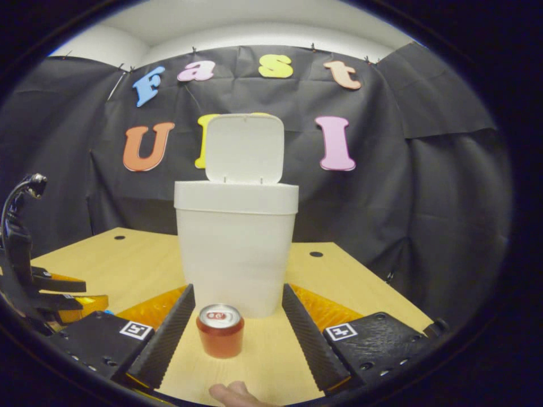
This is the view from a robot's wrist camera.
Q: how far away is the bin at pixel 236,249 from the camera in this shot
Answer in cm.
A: Estimated at 26.5 centimeters.
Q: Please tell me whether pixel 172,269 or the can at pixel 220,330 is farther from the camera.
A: pixel 172,269
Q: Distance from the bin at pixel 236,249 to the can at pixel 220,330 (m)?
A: approx 0.143 meters
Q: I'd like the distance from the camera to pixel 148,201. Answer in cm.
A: Maybe 73.0 centimeters.
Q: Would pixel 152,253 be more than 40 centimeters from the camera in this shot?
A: yes
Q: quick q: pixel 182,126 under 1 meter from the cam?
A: yes
